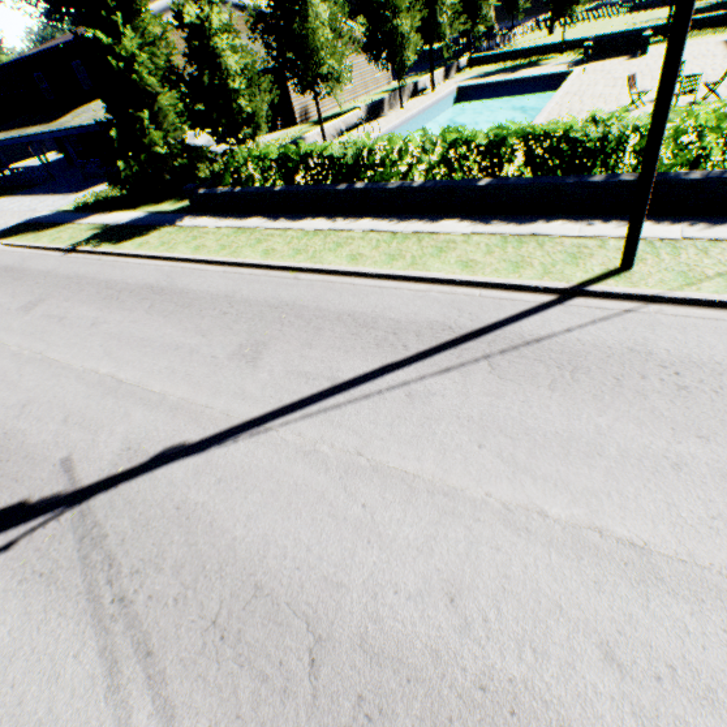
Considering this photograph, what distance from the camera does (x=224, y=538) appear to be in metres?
4.76

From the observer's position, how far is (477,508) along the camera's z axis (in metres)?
4.50

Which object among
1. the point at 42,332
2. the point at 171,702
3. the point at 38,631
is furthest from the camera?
the point at 42,332

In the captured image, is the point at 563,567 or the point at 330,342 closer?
the point at 563,567

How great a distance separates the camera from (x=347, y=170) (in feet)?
40.5

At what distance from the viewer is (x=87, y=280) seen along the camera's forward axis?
1205 centimetres

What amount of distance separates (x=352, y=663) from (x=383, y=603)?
0.54m

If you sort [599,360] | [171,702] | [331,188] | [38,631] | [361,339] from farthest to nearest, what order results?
[331,188] > [361,339] > [599,360] > [38,631] > [171,702]

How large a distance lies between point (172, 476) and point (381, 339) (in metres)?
3.81

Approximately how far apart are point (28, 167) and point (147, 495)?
3453 centimetres

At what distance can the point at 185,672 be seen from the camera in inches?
149

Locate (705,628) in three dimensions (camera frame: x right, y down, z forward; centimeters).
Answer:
(273, 211, 338)

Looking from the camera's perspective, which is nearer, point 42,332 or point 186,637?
point 186,637

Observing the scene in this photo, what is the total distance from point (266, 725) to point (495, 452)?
11.1ft

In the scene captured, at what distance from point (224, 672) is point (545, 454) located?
391cm

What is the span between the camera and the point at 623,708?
3112mm

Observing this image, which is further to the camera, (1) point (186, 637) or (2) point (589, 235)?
(2) point (589, 235)

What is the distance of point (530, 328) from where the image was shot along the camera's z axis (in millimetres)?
6706

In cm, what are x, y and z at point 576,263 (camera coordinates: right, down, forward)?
(398, -187, 778)

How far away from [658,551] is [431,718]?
247 centimetres

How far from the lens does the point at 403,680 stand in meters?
3.47

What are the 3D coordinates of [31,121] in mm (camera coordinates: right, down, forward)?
(-22908, -16738, 28343)

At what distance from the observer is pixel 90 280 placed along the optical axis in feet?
39.4
